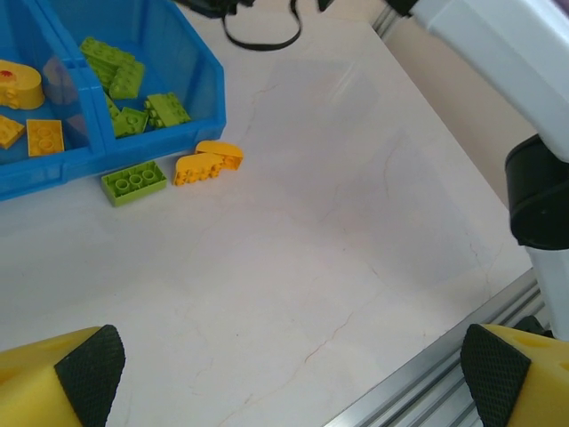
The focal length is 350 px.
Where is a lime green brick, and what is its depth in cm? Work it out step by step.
Pixel: (125, 186)
Edges: (106, 192), (162, 174)
Apparent size = √((162 − 106)² + (192 − 174)²) = 59 px
Actual size ≈ 6.6 cm
Distance = focal length × actual size ÷ apparent size = 350 × 6.6 ÷ 59 = 39.2 cm
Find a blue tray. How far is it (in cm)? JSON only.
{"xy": [151, 28], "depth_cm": 48.1}
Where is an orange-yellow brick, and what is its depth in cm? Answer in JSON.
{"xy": [44, 132], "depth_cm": 37.5}
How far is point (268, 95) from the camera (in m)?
0.596
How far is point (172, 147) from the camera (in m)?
0.425
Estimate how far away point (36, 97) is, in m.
0.394
